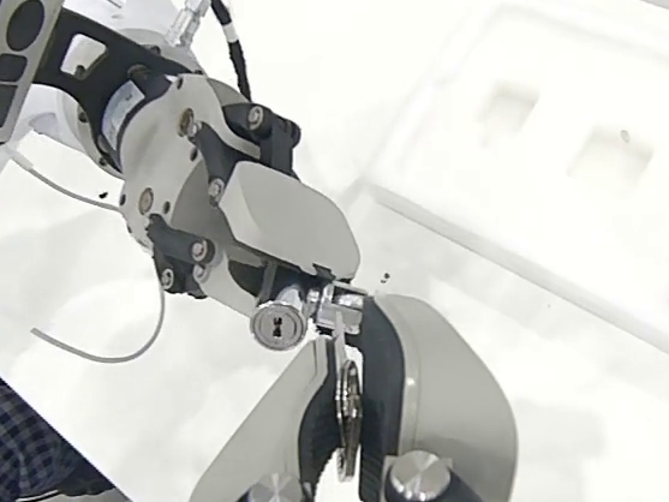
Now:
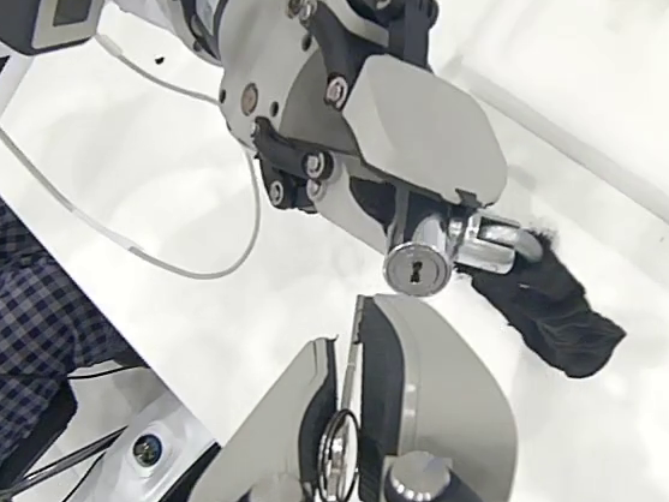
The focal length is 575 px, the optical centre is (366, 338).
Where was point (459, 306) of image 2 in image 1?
hidden
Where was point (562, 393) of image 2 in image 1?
hidden
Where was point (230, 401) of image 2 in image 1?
[182, 499]
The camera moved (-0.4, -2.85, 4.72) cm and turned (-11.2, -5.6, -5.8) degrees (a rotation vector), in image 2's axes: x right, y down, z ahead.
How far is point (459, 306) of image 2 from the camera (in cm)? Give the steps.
Match in image 1: hidden, so can't triangulate
Depth by eye ≈ 42.1 cm
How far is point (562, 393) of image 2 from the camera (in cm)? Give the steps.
Match in image 1: hidden, so can't triangulate
Depth by eye ≈ 39.4 cm
